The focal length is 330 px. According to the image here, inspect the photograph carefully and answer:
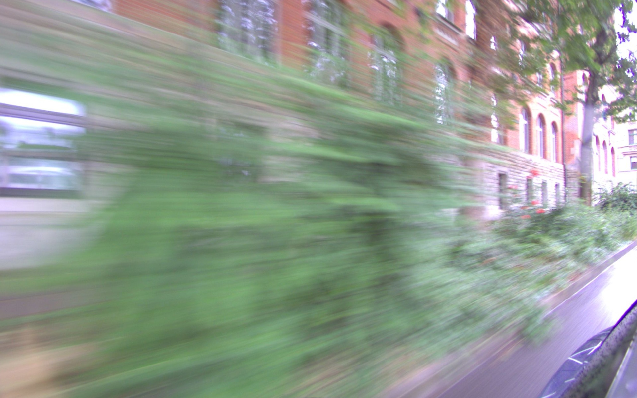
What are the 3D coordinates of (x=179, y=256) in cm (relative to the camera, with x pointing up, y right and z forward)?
(-120, -273, 670)

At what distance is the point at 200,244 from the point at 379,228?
150 centimetres

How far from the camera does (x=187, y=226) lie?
1.69 m

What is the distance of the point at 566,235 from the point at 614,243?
1847mm

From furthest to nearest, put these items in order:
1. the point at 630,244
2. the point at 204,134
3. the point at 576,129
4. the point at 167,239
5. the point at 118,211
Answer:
the point at 576,129
the point at 630,244
the point at 204,134
the point at 167,239
the point at 118,211

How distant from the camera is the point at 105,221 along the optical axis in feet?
4.38

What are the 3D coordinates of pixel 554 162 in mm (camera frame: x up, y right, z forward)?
(2164, 16337, 22377)

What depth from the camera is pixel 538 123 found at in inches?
819

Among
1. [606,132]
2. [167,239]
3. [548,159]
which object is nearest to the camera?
[167,239]

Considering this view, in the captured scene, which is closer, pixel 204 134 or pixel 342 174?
pixel 204 134

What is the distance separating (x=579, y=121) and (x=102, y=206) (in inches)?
1197

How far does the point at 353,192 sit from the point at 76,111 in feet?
6.81

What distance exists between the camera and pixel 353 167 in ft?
9.11

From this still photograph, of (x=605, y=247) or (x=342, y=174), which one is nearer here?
(x=342, y=174)

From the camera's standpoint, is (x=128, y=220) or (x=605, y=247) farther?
(x=605, y=247)

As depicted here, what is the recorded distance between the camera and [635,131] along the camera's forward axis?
46790 mm

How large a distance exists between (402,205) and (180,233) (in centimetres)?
171

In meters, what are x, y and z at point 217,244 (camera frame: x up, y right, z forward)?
(-0.22, -0.44, 1.51)

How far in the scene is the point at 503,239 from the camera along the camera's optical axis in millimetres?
7272

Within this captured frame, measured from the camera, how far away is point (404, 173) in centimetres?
306

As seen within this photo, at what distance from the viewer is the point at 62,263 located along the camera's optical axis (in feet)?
4.43

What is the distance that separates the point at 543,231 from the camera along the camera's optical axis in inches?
294

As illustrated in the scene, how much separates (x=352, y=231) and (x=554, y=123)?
90.0 feet
